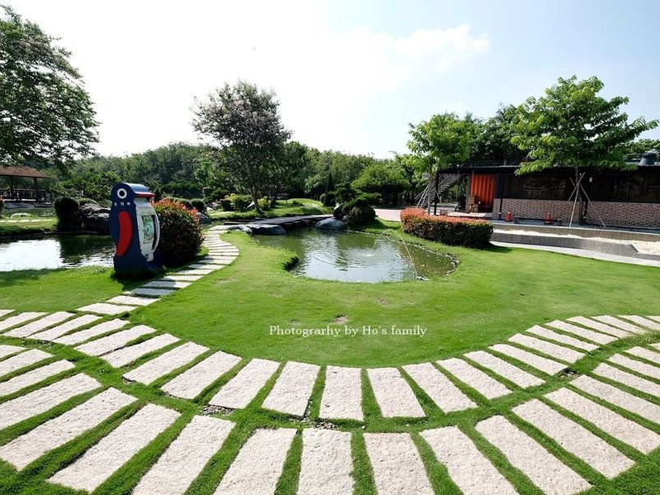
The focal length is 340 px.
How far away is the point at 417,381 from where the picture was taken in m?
2.76

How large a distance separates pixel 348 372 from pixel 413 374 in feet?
1.84

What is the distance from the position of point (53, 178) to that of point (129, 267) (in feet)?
118

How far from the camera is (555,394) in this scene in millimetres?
2565

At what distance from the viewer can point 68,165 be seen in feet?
51.2

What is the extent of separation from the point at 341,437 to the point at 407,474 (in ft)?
1.49

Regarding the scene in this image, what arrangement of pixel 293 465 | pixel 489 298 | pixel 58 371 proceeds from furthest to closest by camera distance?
1. pixel 489 298
2. pixel 58 371
3. pixel 293 465

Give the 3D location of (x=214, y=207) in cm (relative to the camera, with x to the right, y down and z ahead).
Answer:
(-881, -309, 2614)

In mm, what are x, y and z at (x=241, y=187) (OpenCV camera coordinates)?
(-5979, -4093, 23146)

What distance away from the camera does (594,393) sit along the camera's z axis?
2.57 metres

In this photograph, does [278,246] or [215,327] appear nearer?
[215,327]

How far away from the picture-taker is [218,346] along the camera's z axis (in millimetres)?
3392

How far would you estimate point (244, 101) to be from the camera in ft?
60.0

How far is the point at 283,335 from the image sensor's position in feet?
12.1

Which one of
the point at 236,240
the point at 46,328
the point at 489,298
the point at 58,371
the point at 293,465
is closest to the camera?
the point at 293,465

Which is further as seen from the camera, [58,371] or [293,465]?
[58,371]

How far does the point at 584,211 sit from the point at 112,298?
17720 mm

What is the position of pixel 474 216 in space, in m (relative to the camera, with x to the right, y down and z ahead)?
(7.32, -1.55, 16.80)

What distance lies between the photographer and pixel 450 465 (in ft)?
6.20

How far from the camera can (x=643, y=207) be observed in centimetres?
1369

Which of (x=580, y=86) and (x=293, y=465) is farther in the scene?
(x=580, y=86)

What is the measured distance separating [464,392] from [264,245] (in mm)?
9708

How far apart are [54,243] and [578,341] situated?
13.9m
